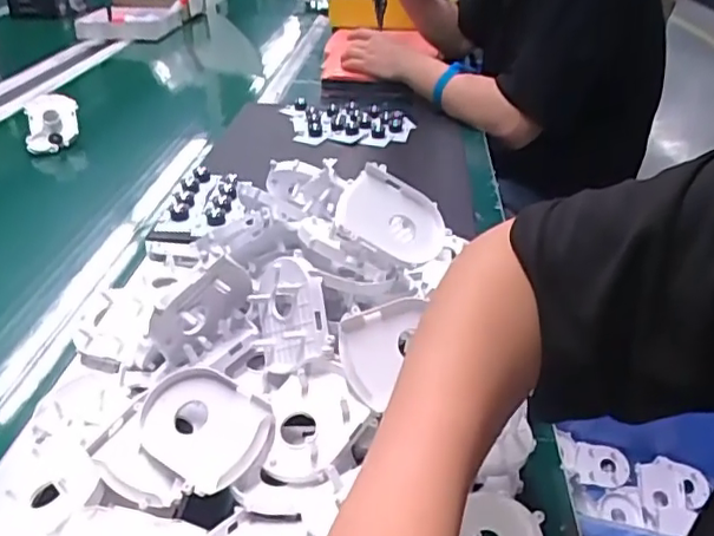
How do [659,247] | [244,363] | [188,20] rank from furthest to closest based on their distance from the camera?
1. [188,20]
2. [244,363]
3. [659,247]

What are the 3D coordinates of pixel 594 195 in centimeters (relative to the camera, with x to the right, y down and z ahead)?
(12.1, -3.7, 33.7)

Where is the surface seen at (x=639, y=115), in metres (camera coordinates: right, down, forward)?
(0.460, -0.249, 1.081)

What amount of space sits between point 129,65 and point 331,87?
0.638 meters

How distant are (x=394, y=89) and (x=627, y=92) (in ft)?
1.223

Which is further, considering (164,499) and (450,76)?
(450,76)

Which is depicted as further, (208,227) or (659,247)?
(208,227)

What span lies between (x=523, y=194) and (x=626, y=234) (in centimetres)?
90.1

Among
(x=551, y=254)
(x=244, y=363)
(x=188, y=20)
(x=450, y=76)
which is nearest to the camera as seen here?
(x=551, y=254)

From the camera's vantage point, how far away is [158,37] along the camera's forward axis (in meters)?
1.567

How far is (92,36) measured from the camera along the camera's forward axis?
4.854 feet

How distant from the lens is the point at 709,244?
0.885 ft

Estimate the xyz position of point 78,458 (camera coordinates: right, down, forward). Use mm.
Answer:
(-174, 119, 415)

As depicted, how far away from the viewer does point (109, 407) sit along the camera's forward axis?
0.462 meters

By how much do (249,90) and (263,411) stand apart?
61.62 inches

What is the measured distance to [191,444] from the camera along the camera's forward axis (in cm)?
42.1

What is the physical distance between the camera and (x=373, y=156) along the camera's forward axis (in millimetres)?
970

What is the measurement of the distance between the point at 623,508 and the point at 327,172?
26.75 inches

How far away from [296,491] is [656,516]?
0.682 meters

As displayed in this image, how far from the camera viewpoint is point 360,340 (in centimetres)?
44.7

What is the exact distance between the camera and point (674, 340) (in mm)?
283

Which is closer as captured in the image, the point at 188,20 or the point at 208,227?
the point at 208,227

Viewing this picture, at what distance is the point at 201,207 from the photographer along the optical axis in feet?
2.545
